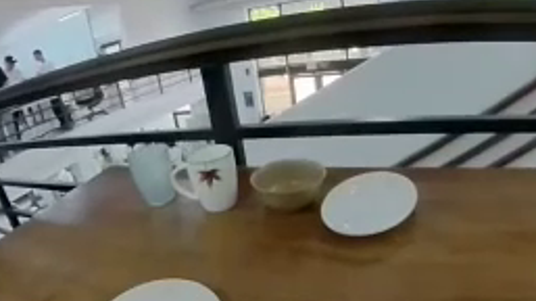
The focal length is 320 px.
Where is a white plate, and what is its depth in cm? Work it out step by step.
Location: (370, 203)
Opposite edges: (324, 203), (416, 203)
Span in the image = 416 − 324 = 92 px
Actual span ≈ 12.9 cm
Depth = focal length × actual span / span in the image = 320 × 12.9 / 92 = 44.9 cm
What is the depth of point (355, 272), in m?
0.335
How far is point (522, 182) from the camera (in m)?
0.421
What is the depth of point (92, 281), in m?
0.383
